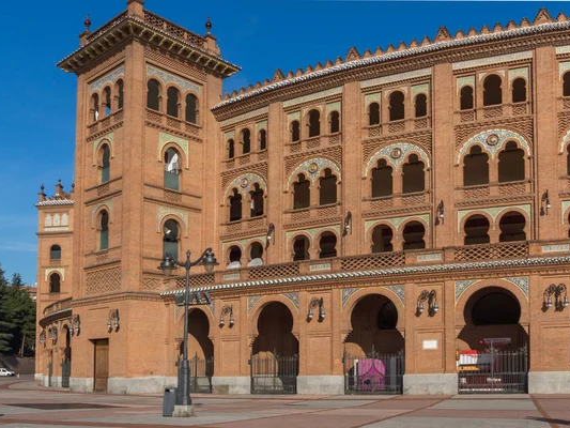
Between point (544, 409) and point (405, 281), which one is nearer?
point (544, 409)

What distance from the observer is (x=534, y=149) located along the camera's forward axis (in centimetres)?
3519

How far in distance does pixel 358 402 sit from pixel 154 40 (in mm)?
23481

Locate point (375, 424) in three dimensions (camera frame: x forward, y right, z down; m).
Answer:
(19.28, 2.18, 5.03)

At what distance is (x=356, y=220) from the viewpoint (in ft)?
128

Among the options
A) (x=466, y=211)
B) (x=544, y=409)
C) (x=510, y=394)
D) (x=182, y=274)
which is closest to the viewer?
(x=544, y=409)

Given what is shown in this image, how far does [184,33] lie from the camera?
4487 cm

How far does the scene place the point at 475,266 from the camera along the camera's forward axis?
32.2m

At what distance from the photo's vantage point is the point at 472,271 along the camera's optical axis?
32.3 meters

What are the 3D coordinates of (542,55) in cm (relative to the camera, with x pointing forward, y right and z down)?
(3526, 1127, -694)

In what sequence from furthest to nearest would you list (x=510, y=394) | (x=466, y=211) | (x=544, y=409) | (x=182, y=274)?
(x=182, y=274) > (x=466, y=211) > (x=510, y=394) > (x=544, y=409)

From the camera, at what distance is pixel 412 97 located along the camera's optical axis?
126ft

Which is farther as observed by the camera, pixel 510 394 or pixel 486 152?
pixel 486 152

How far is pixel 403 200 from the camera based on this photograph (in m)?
38.0

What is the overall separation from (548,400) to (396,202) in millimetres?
13603

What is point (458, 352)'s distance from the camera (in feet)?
109

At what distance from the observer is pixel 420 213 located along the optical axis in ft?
123

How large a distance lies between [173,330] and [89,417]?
18.1 metres

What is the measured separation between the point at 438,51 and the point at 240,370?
17.6 meters

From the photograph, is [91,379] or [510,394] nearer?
[510,394]

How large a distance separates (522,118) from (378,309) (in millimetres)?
11115

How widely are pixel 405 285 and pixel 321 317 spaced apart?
4.34 meters

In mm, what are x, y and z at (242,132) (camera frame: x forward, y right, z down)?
(44924, -2389, -4569)
